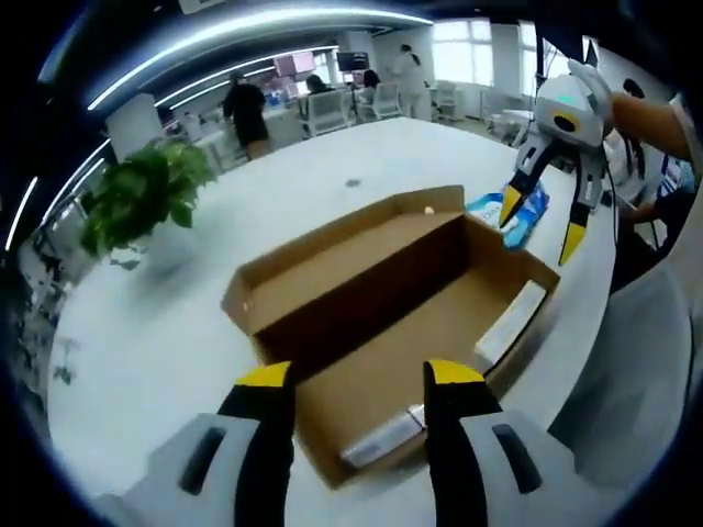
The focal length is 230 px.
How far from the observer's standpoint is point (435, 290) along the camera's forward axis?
0.305 metres

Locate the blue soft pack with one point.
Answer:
[522,204]

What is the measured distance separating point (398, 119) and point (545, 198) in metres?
0.967

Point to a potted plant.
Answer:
[141, 201]

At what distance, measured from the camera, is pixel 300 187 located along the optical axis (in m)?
0.587

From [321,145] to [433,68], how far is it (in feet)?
15.717

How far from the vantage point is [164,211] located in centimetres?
30.2

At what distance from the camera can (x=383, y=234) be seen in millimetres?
330

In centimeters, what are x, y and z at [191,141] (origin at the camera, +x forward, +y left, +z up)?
(344.8, 356.9, 256.3)

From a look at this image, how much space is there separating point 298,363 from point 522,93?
201.33 inches

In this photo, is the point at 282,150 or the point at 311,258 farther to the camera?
the point at 282,150

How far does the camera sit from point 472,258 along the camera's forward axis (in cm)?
30.2

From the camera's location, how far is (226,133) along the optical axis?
7.080 feet

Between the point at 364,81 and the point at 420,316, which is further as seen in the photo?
the point at 364,81

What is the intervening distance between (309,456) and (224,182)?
2.986ft

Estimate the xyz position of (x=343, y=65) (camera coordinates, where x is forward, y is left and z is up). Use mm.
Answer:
(2563, 254, 2969)

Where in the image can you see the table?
(166, 350)

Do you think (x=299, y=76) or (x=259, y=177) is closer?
(x=259, y=177)

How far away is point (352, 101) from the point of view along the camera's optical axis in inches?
121.66

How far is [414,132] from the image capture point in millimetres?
860

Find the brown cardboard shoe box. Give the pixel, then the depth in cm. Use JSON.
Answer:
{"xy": [413, 329], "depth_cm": 26.8}
